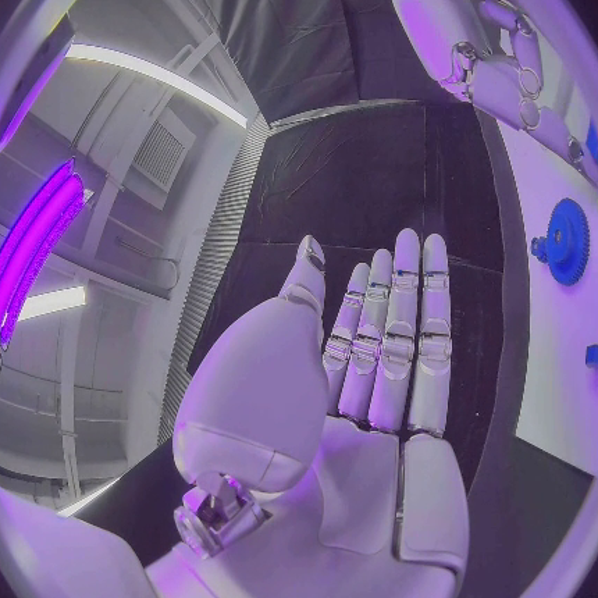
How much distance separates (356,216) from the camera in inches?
31.14

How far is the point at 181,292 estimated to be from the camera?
4.734ft

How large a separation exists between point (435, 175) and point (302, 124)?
3.020 ft

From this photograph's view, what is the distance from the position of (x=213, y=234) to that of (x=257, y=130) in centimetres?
85.9

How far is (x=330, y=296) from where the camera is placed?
2.503ft

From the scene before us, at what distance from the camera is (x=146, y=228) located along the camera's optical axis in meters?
1.696

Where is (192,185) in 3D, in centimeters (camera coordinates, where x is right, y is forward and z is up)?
(-116.0, 174.2, 100.2)

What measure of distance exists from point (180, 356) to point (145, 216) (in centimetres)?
137.8

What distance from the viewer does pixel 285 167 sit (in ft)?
3.532

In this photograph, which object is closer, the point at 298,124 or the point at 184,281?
the point at 298,124

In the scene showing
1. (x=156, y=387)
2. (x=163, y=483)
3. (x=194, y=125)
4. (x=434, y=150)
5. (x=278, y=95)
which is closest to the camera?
(x=163, y=483)

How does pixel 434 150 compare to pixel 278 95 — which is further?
pixel 278 95

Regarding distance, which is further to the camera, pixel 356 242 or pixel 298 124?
pixel 298 124

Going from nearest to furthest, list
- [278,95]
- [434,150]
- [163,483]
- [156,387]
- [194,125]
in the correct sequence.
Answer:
[163,483]
[434,150]
[278,95]
[156,387]
[194,125]

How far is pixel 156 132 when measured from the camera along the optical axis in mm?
1400

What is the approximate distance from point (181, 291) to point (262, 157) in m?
1.097

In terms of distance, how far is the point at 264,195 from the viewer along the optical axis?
43.77 inches

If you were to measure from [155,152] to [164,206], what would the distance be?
536mm

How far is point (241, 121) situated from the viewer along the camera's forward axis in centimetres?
154.1

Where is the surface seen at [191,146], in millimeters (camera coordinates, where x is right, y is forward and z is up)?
(-1293, 1788, 1482)

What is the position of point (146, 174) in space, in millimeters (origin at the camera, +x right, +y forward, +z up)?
(-1633, 1477, 1088)

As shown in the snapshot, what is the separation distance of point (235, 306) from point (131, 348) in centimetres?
161.4

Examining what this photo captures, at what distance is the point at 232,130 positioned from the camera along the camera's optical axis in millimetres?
1675
